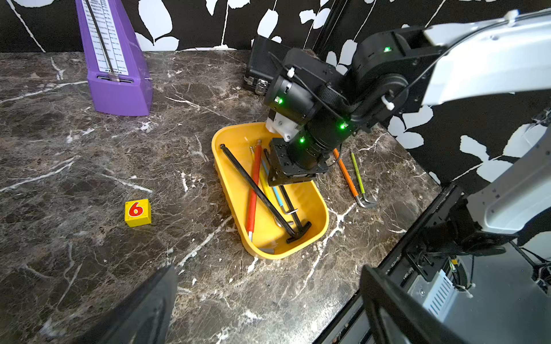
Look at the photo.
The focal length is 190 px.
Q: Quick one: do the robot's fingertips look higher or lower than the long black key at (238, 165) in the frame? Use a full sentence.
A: The robot's fingertips are lower in the frame.
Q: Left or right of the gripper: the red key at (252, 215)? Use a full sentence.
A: The red key at (252, 215) is positioned to the gripper's left.
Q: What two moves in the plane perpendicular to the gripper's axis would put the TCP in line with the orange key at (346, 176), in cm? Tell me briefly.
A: It's 18.8 centimetres to the right and 15.0 centimetres down.
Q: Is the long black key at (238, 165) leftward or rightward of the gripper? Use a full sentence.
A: To center on the long black key at (238, 165), the arm must translate left.
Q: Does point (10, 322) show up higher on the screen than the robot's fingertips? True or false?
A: False.
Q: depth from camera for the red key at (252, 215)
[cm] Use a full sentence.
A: From the viewpoint of this photo, the red key at (252, 215) is 34.6 centimetres away.
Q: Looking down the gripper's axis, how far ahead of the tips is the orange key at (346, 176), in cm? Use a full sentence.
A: Along where the gripper points, the separation between its tips and the orange key at (346, 176) is 35.9 centimetres.
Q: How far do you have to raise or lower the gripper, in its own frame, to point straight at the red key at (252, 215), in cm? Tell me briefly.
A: Shift 14.0 centimetres down.
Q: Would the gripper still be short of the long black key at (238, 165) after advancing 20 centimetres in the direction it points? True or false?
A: True.
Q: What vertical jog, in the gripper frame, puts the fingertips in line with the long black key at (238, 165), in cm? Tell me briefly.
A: Move the gripper 7.3 centimetres down.
